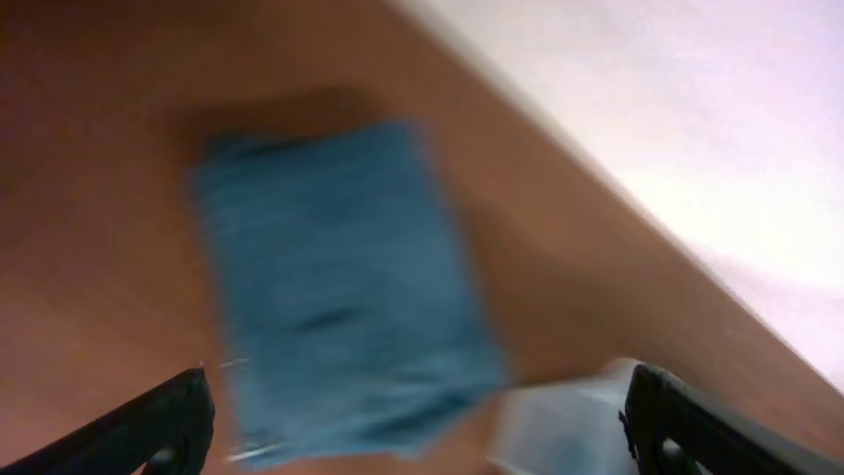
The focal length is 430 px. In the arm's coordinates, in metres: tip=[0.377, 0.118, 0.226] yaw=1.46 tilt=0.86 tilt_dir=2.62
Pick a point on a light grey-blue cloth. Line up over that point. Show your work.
Light grey-blue cloth: pixel (364, 355)
Where the gripper would land: (288, 380)
Error right in the image: about 0.047 m
Error up in the image: about 0.016 m
Image right, in the arm's axes = (cos(yaw), sin(yaw)) = (cos(1.46), sin(1.46)) = (0.111, 0.994)
Image up, in the arm's axes = (-sin(yaw), cos(yaw)) = (-0.994, 0.111)
Move = error right * image right + error up * image up = 0.047 * (0.111, 0.994) + 0.016 * (-0.994, 0.111) = (-0.011, 0.048) m
New position = tip + move = (0.377, 0.118) + (-0.011, 0.048) = (0.366, 0.166) m
Distance to move = sqrt((-0.011)^2 + 0.048^2) = 0.049 m
Lined up before the move (within 0.02 m)? 0.049 >= 0.02, so no
